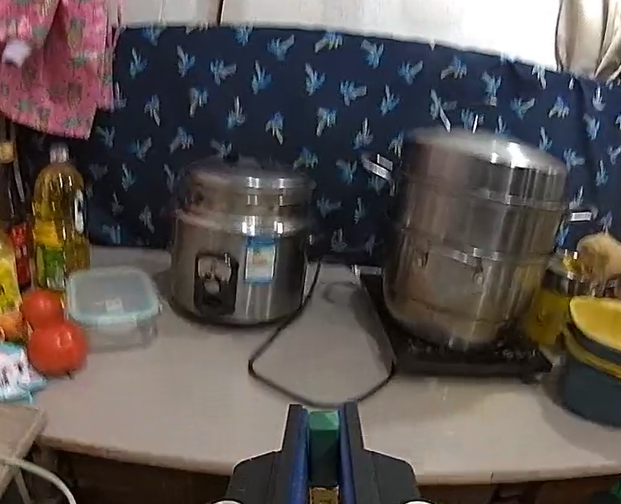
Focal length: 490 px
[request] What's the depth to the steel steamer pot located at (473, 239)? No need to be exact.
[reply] 0.68 m
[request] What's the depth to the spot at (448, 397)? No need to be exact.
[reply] 0.70 m
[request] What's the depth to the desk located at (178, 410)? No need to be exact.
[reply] 0.60 m
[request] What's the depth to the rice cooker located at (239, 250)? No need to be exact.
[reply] 0.76 m
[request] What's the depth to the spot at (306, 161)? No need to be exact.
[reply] 1.02 m
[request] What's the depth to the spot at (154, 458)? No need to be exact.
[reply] 0.52 m
